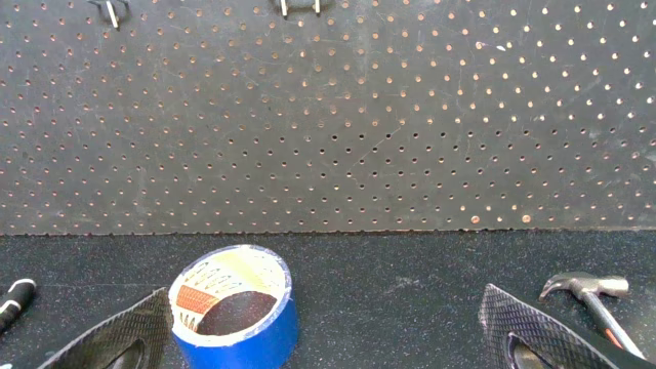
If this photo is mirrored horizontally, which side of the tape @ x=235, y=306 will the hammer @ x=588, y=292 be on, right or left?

left

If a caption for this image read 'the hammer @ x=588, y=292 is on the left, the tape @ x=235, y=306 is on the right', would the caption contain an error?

yes

